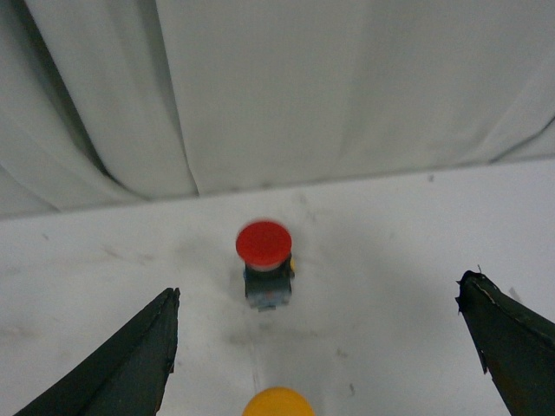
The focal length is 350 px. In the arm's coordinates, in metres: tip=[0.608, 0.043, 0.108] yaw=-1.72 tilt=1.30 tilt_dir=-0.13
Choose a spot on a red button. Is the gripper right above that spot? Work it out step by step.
Red button: pixel (264, 260)
Spot straight below the gripper: (300, 398)
Offset right in the image ≈ -0.022 m
Offset up in the image ≈ 0.083 m
Image right, in the arm's axes = (cos(yaw), sin(yaw)) = (cos(-1.72), sin(-1.72)) = (-0.149, -0.989)
Image up, in the arm's axes = (-sin(yaw), cos(yaw)) = (0.989, -0.149)
Move = offset right × image right + offset up × image up = -0.022 × (-0.149, -0.989) + 0.083 × (0.989, -0.149) = (0.085, 0.009) m
Goal = tip + move = (0.608, 0.043) + (0.085, 0.009) = (0.693, 0.052) m
Distance to move = √(0.085² + 0.009²) = 0.085 m
Lined up (within 0.02 m)? 0.085 ≥ 0.02, so no
